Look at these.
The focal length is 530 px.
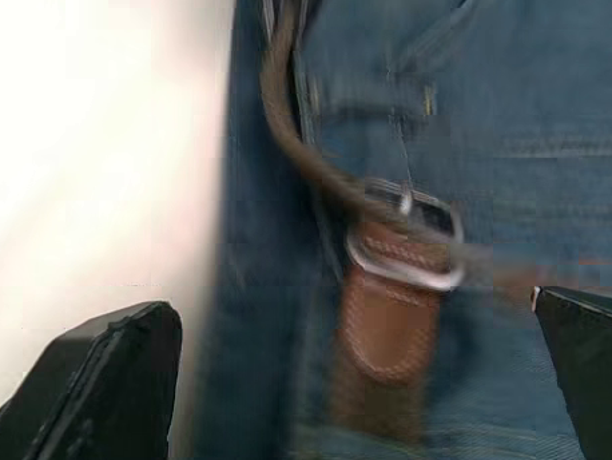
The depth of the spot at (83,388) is 6.4 cm.
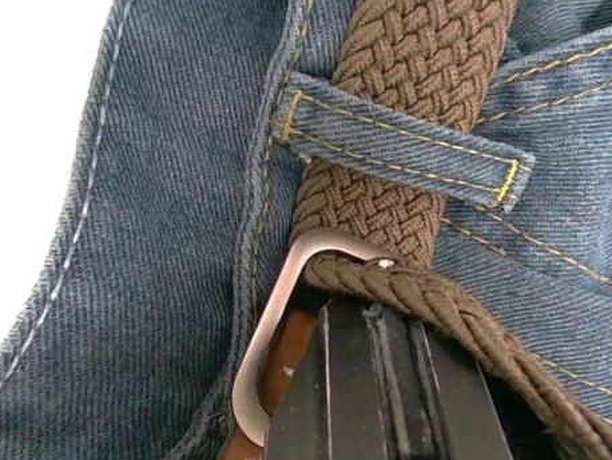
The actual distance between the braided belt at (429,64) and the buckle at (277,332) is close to 5.1 cm.
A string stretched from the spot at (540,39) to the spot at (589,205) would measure 3.4 cm.
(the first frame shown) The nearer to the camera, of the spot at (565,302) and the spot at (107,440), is the spot at (107,440).
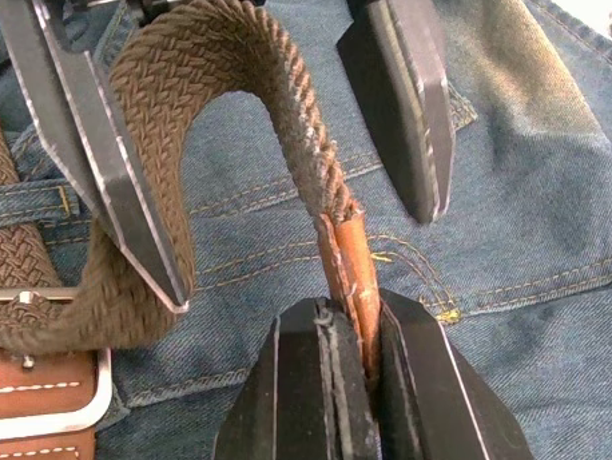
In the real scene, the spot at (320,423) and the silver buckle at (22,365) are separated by 11.5 cm, point to point.
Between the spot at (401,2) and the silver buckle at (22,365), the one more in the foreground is the spot at (401,2).
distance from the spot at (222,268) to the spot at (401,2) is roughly 10.9 cm
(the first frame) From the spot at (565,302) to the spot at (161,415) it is 7.2 cm.
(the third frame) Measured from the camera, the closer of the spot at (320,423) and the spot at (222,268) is the spot at (320,423).
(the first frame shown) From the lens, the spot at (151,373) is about 8.3 cm away.
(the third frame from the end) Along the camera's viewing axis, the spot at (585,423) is 8.1 cm out.
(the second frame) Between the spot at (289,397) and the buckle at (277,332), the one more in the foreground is the spot at (289,397).
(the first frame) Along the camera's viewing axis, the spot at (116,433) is 6.8 cm out.
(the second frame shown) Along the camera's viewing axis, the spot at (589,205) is 10.0 cm out.
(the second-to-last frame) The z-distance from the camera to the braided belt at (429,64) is 8.8 cm.
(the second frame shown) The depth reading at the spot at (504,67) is 10.0 cm.
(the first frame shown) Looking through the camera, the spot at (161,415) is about 8.7 cm away.
